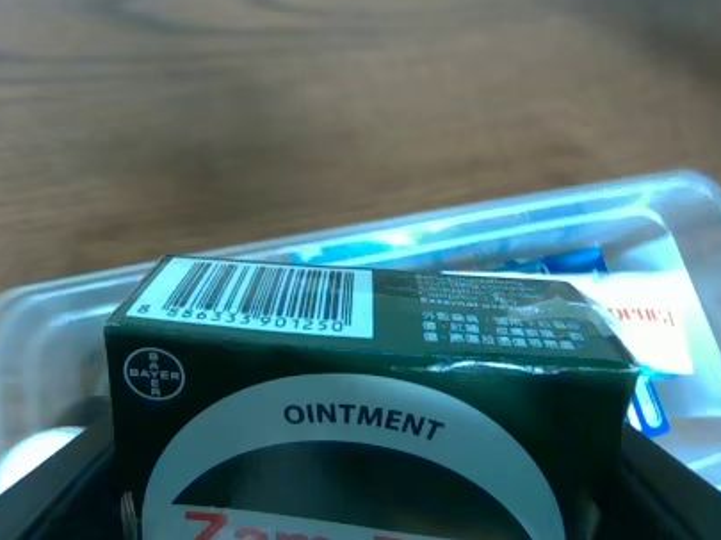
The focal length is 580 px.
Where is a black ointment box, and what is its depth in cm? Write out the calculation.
Pixel: (355, 403)
Endpoints: (113, 398), (629, 398)
Size in pixels = 629 − 113 = 516 px
True size ≈ 6.1 cm
Depth = focal length × true size / size in pixels = 580 × 6.1 / 516 = 6.9 cm
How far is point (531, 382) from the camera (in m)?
0.07
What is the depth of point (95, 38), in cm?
34.8
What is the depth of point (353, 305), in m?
0.08
